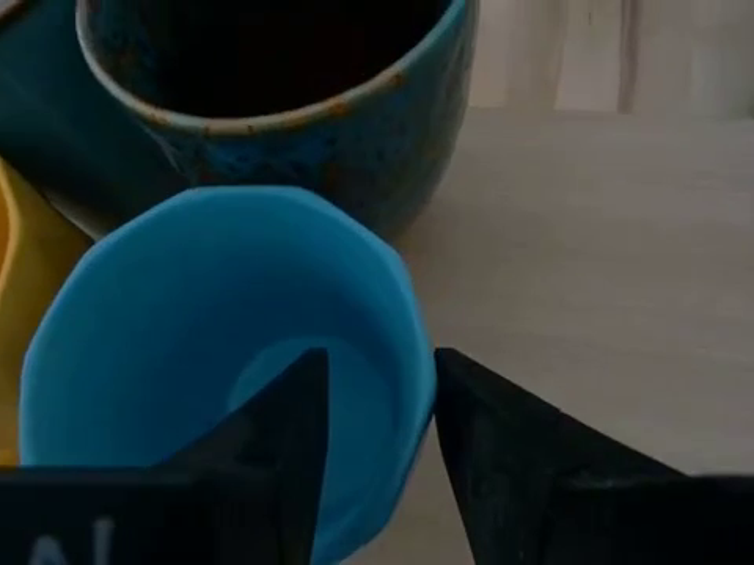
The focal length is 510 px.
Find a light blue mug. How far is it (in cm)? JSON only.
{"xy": [242, 277], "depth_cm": 13.4}
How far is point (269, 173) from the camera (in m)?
0.115
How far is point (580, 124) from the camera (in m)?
0.221
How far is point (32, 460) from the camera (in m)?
0.097
